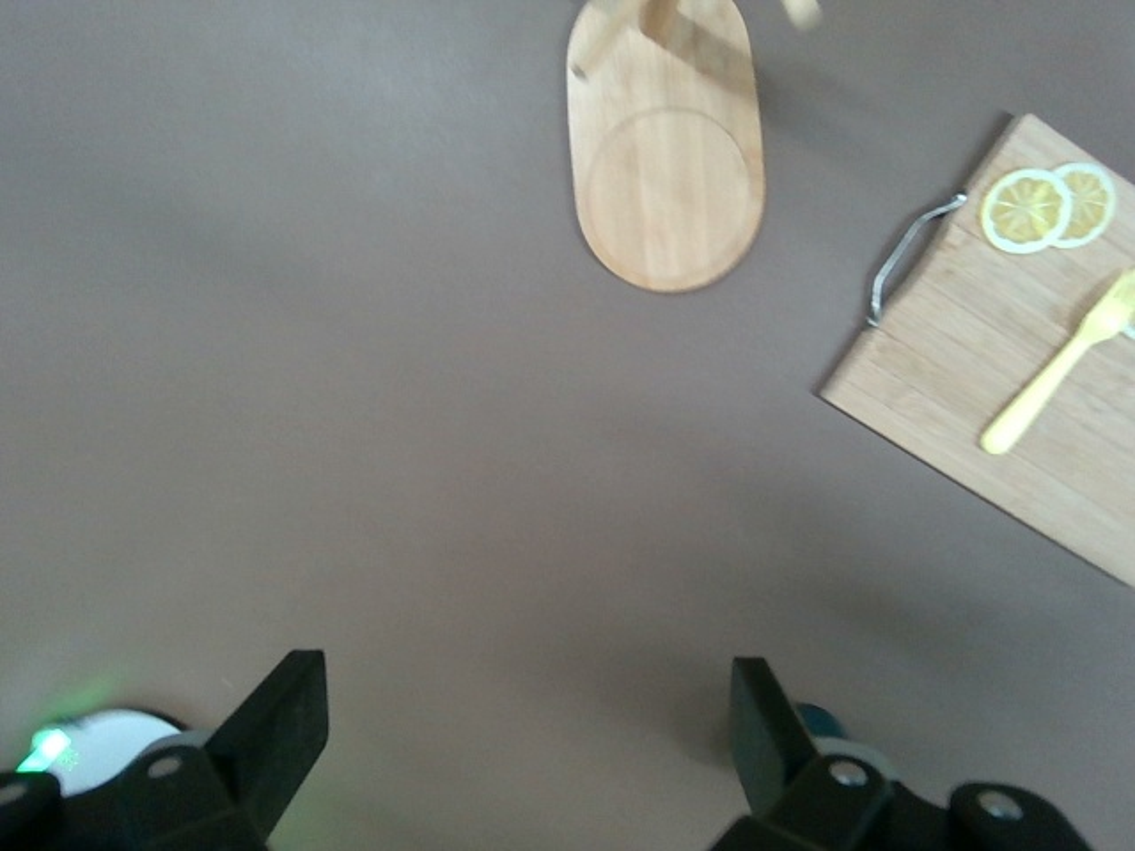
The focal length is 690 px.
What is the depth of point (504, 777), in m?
0.642
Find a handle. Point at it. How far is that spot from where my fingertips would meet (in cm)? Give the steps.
Where the fingertips would meet: pixel (529, 693), depth ≈ 16.4 cm
Handle: pixel (1018, 415), depth ≈ 52.1 cm
Ahead = object depth − fingertip depth = 52.1 − 16.4 = 35.7 cm
Right of the fingertips ≈ 35.1 cm
Down from the fingertips ≈ -7.6 cm
Distance = √(ahead² + right² + down²) = √(35.7² + 35.1² + (-7.6)²) = 50.6 cm
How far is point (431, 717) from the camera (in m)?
0.628
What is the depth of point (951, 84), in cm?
48.6
